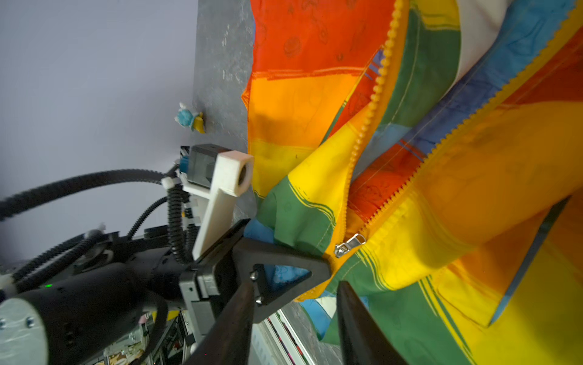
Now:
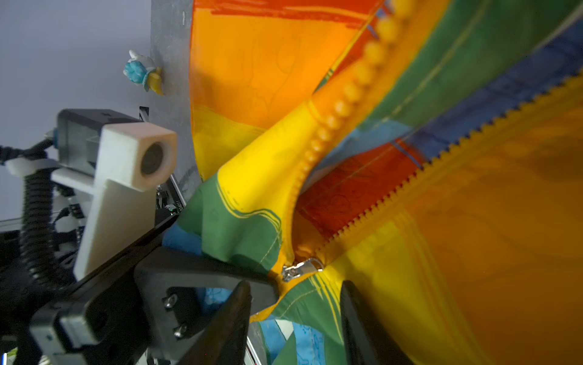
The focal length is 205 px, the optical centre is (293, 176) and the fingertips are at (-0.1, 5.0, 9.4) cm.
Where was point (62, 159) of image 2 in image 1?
[189, 177]
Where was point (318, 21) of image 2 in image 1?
[334, 74]
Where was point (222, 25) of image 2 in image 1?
[273, 86]
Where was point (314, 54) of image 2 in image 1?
[333, 94]
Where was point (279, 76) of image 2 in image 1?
[311, 110]
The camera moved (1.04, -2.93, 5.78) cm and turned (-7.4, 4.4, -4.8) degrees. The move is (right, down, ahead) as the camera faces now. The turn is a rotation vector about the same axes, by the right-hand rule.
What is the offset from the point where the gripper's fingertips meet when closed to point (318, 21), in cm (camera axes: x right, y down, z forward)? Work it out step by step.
Match in image 1: (334, 74)
Lens distortion: small, but non-square pixels can throw off triangulation
Depth ≈ 7.5 cm
Right of the camera ≈ 0.9 cm
Down from the camera ≈ -5.3 cm
From the fingertips = (right, down, depth) - fingertips = (0.9, -5.3, 7.5) - (-0.1, 5.0, 9.4) = (1.0, -10.3, -1.9) cm
Would closing now pinch that exact spot? no
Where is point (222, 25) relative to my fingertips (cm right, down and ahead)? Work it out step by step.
Match in image 1: (273, 86)
Lens distortion: small
With the camera's turn undone = (273, 86) rotated by (7.4, -4.4, 4.8) degrees = (264, 49)
Disparity in x = 264 - 222 = 42 px
Pixels from centre = 264 - 293 = -29 px
Depth = (focal length * move right - pixels from centre * move ahead) / disparity = (205 * 1.04 - (-29) * 5.78) / 42 = (213.2 - (-167.62)) / 42 = 380.82 / 42 = 9.1 cm
Right of the camera ≈ -3.2 cm
Down from the camera ≈ -6.2 cm
From the fingertips = (right, down, depth) - fingertips = (-3.2, -6.2, 9.1) - (-0.1, 5.0, 9.4) = (-3.1, -11.2, -0.3) cm
Would closing now pinch that exact spot? no
